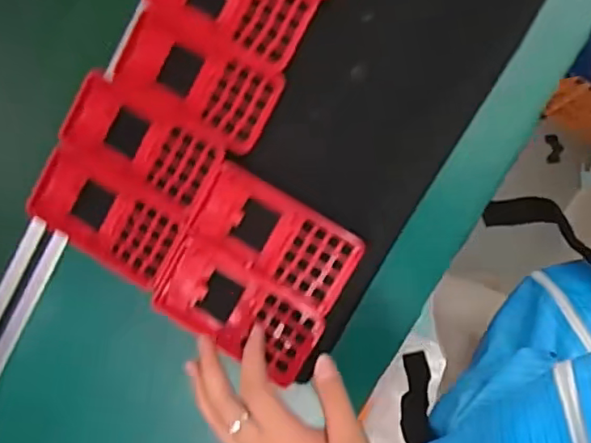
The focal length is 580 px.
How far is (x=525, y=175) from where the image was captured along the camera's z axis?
3.780 ft

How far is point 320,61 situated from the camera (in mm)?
419

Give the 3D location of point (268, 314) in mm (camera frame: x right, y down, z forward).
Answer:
(-20, 69, 427)

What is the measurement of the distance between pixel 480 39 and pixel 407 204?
134mm

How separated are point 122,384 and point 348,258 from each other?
0.429 meters

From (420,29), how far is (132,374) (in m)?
0.542

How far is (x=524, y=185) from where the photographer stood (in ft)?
3.782

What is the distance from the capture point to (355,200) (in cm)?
44.3

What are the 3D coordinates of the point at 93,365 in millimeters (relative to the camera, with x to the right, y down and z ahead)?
(-231, 165, 665)

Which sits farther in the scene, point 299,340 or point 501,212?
point 501,212

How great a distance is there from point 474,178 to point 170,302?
25.7 centimetres

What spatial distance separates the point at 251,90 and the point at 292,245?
0.390ft

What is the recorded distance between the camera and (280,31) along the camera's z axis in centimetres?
42.3

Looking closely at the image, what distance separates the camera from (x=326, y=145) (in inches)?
17.00

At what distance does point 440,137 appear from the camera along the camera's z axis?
17.69 inches

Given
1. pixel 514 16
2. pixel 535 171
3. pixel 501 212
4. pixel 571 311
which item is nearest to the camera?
pixel 571 311

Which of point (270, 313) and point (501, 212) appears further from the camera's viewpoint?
point (501, 212)

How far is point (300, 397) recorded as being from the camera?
0.428m

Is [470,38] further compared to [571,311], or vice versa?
[470,38]

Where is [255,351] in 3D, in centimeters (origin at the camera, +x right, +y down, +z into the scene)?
(-2.6, 8.4, 37.5)

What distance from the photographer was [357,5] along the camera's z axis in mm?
413

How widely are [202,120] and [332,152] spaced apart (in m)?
0.101

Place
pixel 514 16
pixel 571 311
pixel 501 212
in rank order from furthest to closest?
pixel 501 212, pixel 514 16, pixel 571 311
